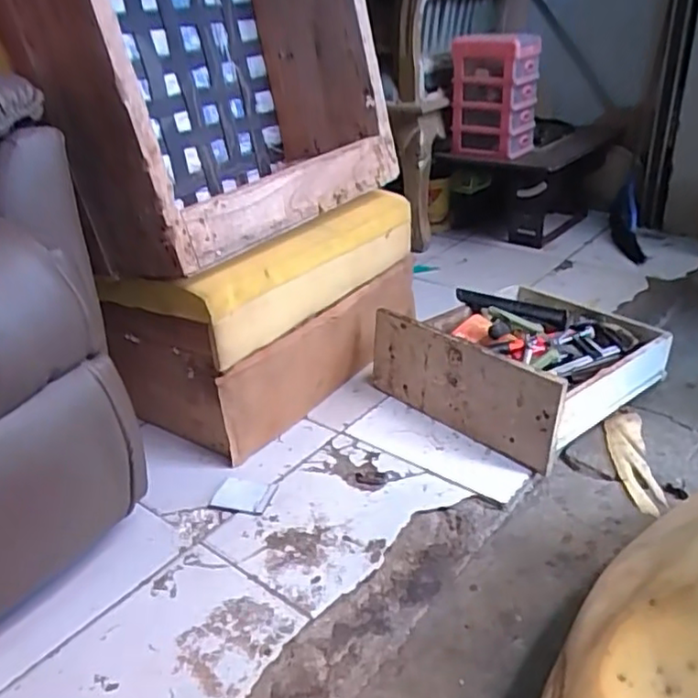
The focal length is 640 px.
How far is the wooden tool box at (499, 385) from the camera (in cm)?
109.7
